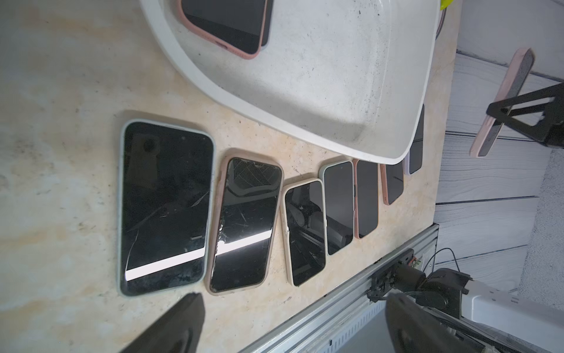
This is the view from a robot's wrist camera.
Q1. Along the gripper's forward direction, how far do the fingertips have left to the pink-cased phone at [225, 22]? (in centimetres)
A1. About 16.3 cm

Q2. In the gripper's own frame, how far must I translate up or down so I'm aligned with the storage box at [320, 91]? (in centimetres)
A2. Up by 7.3 cm

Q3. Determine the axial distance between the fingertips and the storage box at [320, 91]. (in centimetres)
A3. About 23.7 cm

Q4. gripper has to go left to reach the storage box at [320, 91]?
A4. No

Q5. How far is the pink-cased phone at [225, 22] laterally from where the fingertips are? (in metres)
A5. Left by 0.057 m

